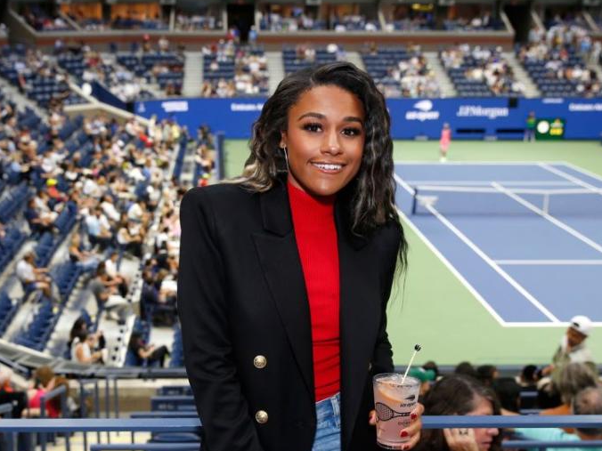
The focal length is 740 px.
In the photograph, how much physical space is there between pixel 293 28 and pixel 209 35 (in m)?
4.69

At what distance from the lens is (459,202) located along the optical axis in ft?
73.2

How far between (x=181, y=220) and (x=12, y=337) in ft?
31.6

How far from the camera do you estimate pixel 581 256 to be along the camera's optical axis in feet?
56.1

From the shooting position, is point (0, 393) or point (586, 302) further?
point (586, 302)

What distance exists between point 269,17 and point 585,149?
1979 centimetres

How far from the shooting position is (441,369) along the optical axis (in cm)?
909

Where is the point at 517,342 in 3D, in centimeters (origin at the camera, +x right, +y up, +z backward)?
(369, -200, -1273)

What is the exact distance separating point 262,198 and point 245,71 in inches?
1393

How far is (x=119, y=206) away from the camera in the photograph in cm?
1717

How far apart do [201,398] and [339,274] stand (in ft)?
2.03

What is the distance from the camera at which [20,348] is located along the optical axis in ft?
32.7

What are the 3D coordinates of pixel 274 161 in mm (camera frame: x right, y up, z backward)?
(-92, 223, -2581)

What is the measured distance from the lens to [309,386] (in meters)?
2.45

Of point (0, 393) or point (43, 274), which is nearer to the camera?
point (0, 393)

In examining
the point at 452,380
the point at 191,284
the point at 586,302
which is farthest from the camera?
the point at 586,302

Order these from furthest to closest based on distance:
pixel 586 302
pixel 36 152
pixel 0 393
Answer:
pixel 36 152
pixel 586 302
pixel 0 393

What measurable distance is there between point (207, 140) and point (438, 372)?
1956cm

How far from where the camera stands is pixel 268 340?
240cm

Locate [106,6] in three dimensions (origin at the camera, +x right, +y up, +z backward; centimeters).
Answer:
(-1150, 1294, -4367)

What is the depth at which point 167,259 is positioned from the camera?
531 inches

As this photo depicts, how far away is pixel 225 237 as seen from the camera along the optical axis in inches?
95.5

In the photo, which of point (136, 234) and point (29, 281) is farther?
point (136, 234)
